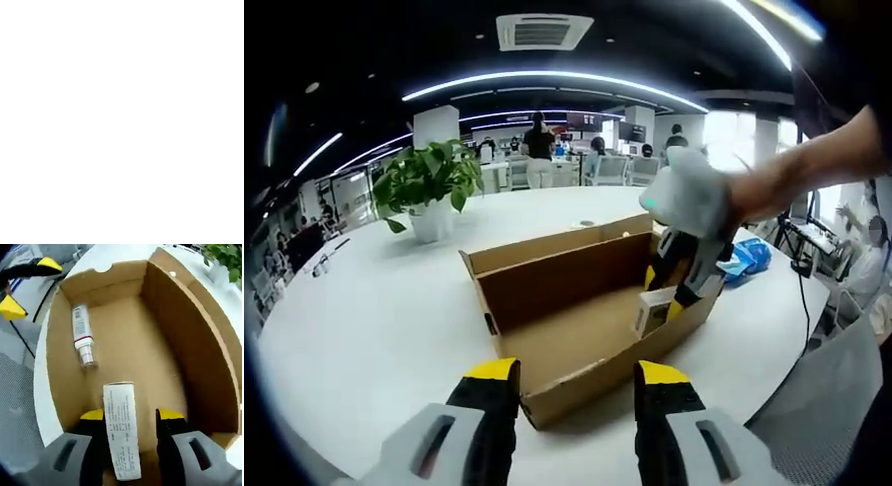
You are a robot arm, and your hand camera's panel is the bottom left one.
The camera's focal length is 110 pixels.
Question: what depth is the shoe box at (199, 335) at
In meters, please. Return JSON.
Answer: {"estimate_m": 0.093}

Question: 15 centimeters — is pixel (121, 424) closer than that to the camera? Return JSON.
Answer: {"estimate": true}

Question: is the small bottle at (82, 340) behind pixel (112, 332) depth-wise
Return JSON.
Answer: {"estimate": false}

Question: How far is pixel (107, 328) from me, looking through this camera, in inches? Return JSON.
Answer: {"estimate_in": 6.9}

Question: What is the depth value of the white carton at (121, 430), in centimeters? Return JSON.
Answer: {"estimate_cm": 8.4}

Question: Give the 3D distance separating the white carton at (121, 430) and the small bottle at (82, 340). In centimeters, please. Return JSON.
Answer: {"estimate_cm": 12.7}

